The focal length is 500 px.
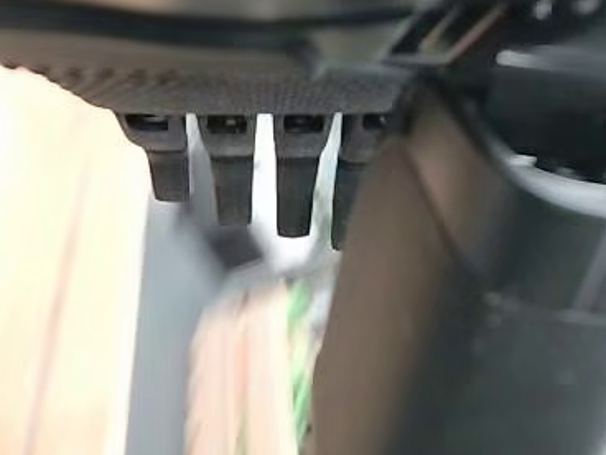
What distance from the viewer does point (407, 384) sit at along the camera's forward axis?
0.231ft

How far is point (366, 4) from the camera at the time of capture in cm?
5.7

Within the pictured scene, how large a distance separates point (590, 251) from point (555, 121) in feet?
0.054

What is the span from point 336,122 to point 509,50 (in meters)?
0.056

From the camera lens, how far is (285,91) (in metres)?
0.073

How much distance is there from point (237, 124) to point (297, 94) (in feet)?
0.129

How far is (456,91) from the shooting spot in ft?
0.212

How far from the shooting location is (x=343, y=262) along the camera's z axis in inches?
3.21

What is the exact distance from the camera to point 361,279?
7.7 cm

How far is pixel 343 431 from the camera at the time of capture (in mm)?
82

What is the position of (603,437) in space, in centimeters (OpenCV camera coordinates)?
(3.9, 2.8, 6.7)

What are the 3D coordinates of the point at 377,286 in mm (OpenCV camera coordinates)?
(11, 8, 74)

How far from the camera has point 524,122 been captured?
63 mm

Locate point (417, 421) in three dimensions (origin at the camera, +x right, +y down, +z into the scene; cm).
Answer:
(1.6, 2.7, 7.1)

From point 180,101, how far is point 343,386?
0.053 m

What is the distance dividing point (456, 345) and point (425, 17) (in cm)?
3.9

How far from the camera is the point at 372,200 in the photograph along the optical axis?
75 millimetres

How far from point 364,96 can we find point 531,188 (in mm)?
28

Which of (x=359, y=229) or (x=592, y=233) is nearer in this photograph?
(x=592, y=233)
